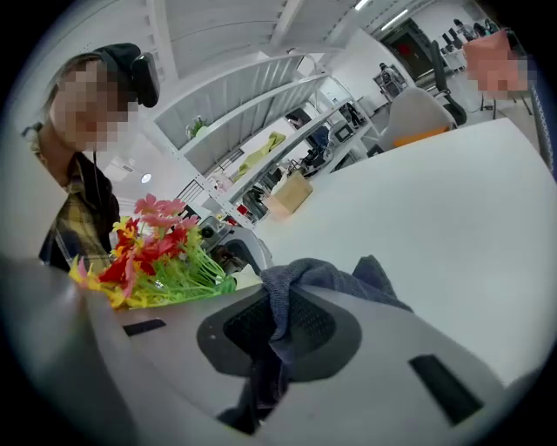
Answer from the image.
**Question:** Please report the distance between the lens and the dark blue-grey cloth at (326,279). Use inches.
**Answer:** ~4.0 in.

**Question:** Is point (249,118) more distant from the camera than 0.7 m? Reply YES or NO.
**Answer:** YES.

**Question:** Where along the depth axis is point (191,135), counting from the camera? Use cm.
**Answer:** ~74.8 cm.

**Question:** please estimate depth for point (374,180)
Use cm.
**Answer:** ~21.0 cm.

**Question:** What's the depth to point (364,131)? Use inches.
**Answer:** ~48.9 in.

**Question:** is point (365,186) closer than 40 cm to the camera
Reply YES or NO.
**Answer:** YES.

